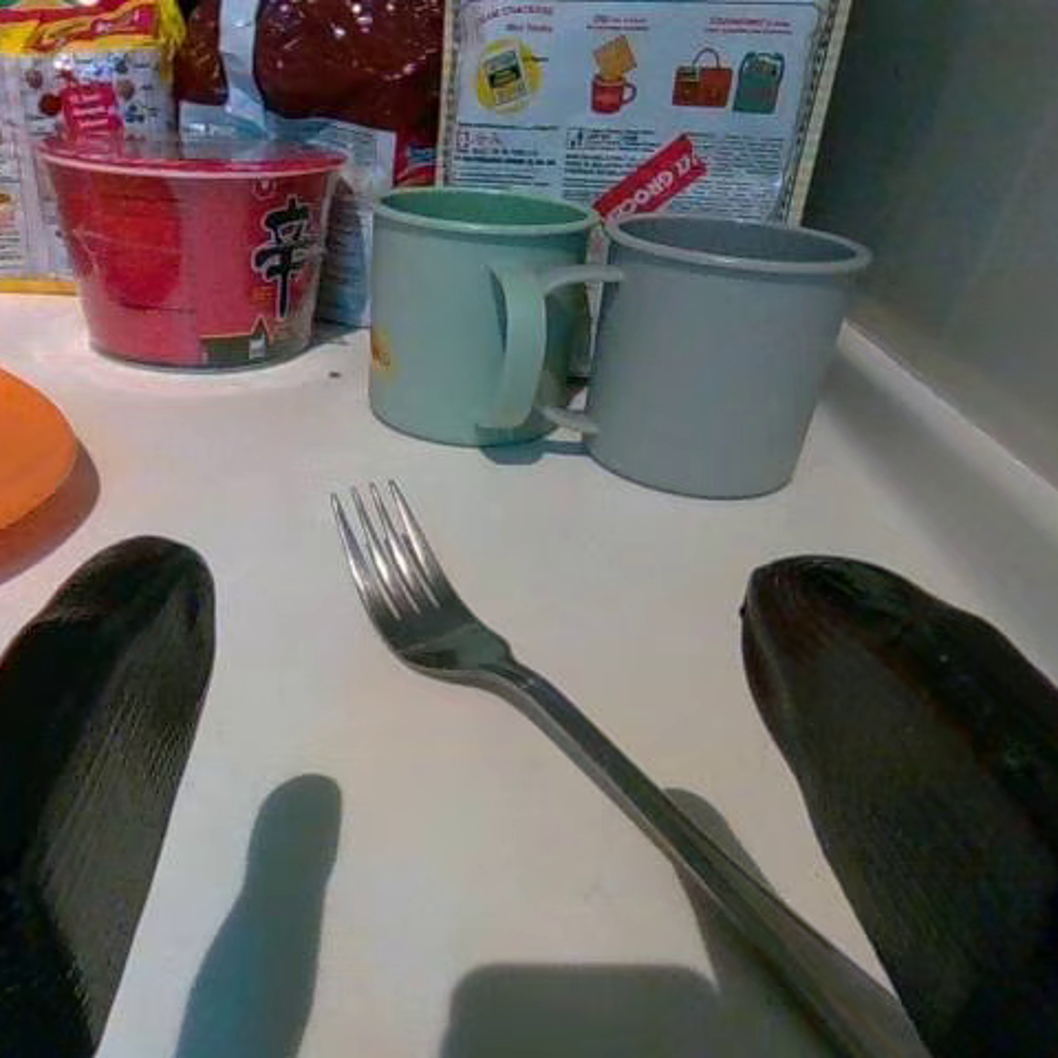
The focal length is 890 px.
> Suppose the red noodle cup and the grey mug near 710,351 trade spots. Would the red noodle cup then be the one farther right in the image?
yes
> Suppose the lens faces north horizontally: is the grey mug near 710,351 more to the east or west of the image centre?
east
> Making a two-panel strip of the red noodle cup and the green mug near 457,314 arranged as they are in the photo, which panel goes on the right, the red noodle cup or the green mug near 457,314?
the green mug
